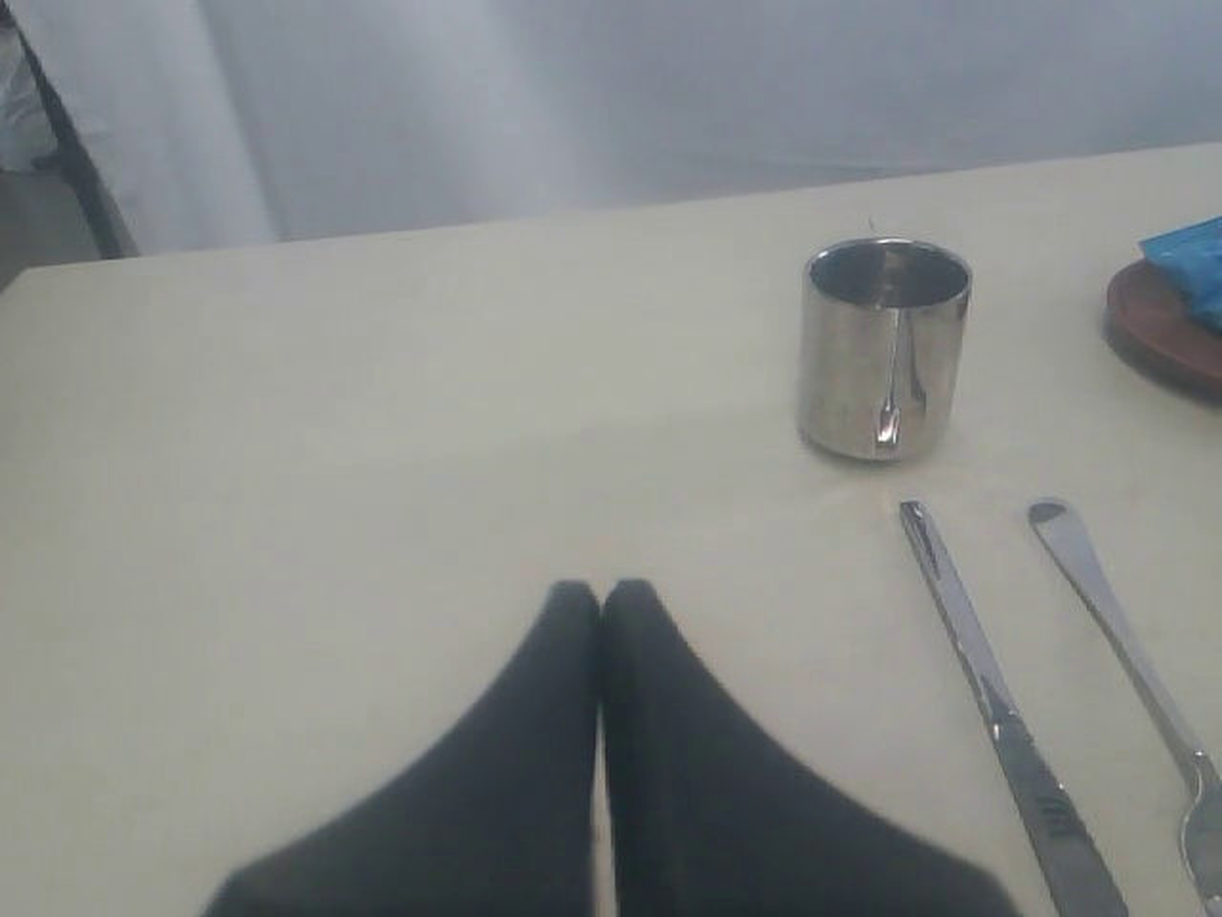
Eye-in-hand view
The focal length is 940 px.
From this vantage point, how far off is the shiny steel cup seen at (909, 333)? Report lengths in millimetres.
374
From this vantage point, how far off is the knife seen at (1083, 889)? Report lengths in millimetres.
261
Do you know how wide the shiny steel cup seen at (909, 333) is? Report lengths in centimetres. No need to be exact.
6
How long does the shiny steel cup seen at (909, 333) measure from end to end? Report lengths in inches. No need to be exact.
4
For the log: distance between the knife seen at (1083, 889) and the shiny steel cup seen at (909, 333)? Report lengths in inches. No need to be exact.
8
